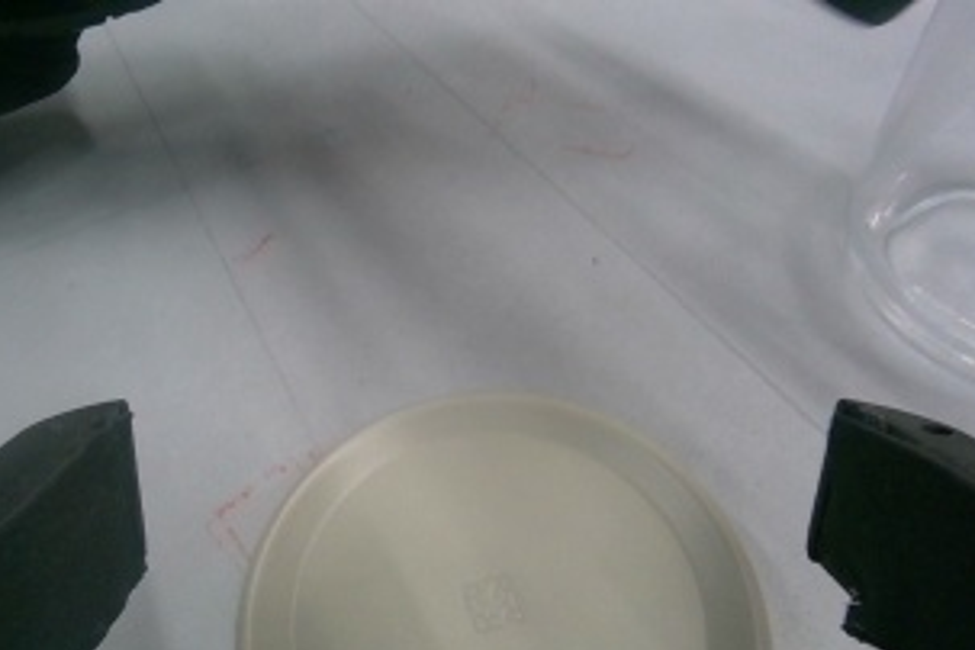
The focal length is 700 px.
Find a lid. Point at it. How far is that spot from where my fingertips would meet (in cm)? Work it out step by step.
Where the fingertips would meet: pixel (466, 426), depth ≈ 11.2 cm
Lid: pixel (503, 619), depth ≈ 10.8 cm
Forward = object depth - fingertip depth = 10.8 - 11.2 = -0.4 cm
Right of the fingertips ≈ 0.6 cm
Down from the fingertips ≈ 3.0 cm
Distance = √(forward² + right² + down²) = √((-0.4)² + 0.6² + 3.0²) = 3.1 cm
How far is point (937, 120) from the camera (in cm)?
19.9
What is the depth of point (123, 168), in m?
0.227
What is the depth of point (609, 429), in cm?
12.5
